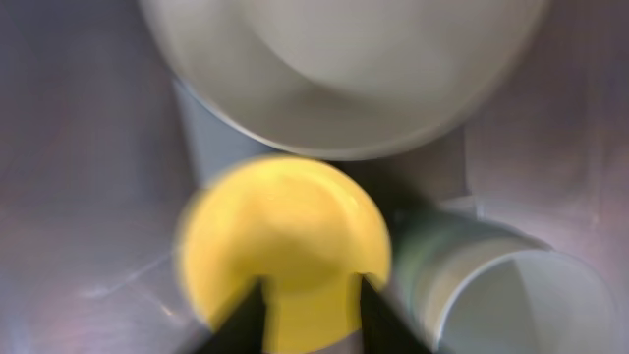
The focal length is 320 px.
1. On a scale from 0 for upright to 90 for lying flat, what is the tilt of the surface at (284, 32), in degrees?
86
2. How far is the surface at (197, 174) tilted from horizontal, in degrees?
0
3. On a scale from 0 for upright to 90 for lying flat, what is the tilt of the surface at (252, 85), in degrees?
46
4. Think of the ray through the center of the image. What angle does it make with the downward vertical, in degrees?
9
